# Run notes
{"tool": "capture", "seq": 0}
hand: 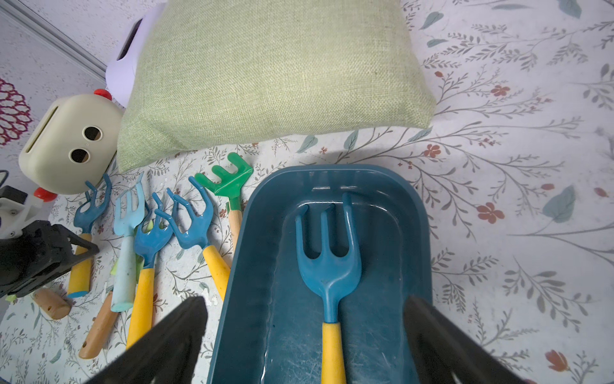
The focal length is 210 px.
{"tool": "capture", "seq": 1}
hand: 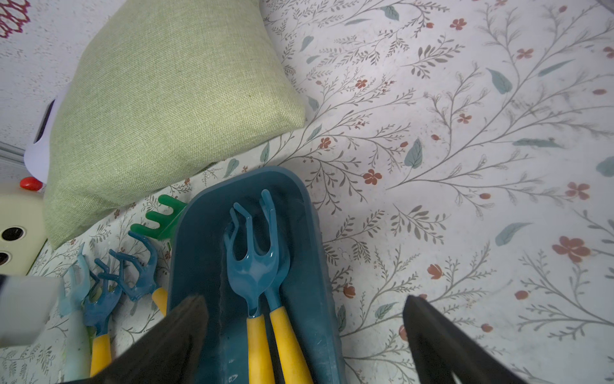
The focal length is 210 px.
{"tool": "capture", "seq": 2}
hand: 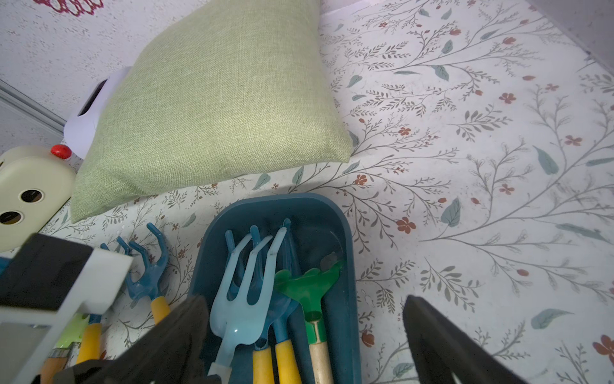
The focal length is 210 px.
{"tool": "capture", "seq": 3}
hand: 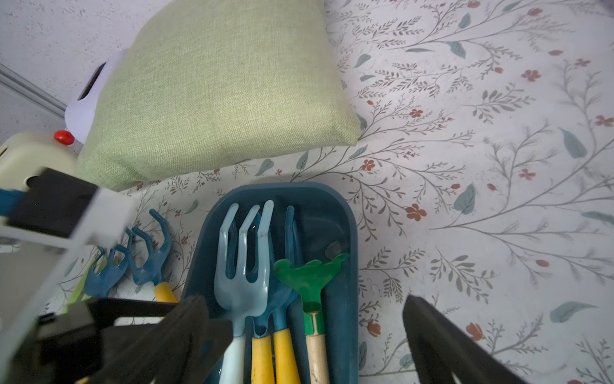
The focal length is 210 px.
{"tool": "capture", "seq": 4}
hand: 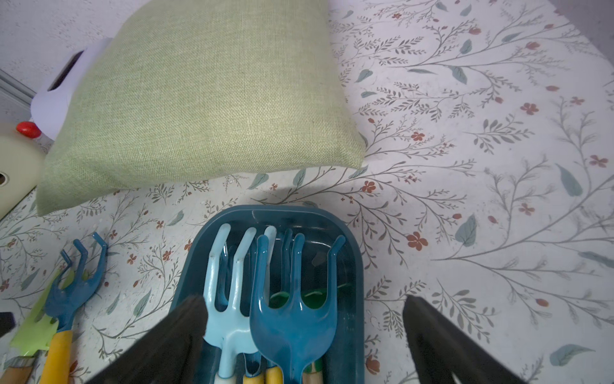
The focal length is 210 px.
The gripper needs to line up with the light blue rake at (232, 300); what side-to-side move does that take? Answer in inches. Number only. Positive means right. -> -2.5
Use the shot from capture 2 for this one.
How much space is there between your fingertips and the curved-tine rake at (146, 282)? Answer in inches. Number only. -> 12.6
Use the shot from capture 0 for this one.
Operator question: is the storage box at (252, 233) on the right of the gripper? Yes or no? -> no
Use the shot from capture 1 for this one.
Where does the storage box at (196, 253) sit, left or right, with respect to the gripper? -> left
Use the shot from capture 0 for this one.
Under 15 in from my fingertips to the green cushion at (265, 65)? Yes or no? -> yes
